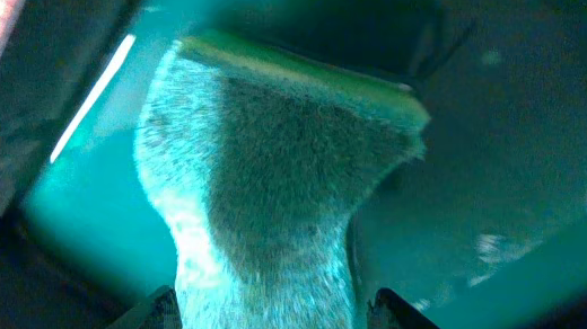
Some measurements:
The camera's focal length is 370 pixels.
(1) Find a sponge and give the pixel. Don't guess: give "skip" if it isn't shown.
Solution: 272,177
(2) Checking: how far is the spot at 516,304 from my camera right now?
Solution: 13.7cm.
